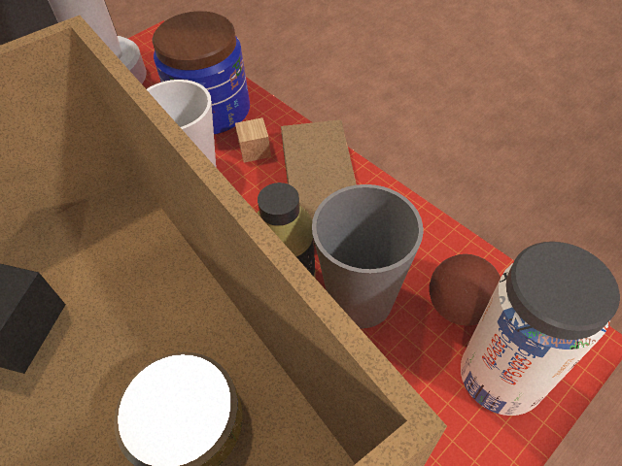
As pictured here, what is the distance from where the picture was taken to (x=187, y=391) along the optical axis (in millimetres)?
372

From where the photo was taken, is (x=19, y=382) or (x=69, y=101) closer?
(x=19, y=382)

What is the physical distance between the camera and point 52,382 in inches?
16.35

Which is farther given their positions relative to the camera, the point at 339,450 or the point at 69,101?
the point at 69,101

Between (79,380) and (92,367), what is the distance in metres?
0.013

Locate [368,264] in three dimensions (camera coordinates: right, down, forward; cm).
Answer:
(4.9, 2.7, 45.3)

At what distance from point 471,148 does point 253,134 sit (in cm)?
104.0

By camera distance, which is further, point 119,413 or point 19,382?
point 19,382

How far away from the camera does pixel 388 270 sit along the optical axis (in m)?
0.347

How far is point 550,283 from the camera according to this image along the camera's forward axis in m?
0.294

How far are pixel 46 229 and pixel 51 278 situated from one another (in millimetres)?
58

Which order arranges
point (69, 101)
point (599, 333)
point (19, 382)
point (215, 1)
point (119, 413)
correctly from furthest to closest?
point (215, 1) > point (69, 101) > point (19, 382) > point (119, 413) > point (599, 333)

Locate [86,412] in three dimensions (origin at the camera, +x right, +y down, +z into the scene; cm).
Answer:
(-16.9, 13.5, 40.1)

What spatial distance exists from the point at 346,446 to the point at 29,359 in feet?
0.848

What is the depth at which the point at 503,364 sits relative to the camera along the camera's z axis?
0.334m

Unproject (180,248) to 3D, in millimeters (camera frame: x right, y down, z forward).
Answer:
(-120, 14, 488)

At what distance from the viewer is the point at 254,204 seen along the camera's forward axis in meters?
0.520

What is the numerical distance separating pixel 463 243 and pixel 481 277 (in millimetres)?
90

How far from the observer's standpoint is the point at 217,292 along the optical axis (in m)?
0.459

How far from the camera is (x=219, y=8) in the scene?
74.35 inches

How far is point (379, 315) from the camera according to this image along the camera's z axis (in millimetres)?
419

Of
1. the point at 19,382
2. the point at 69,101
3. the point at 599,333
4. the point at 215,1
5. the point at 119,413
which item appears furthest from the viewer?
the point at 215,1

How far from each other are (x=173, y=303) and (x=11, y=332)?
0.121 meters
